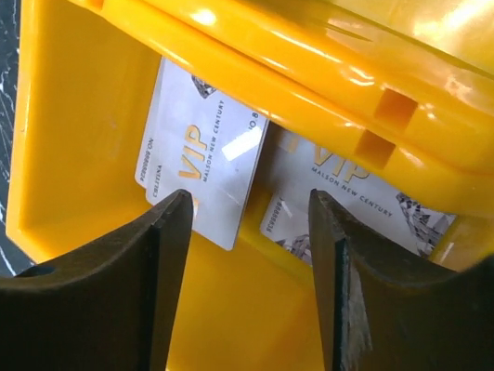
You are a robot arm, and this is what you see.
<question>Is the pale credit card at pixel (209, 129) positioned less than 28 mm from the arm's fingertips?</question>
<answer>No</answer>
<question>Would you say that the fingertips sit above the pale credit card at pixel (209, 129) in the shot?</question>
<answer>No</answer>
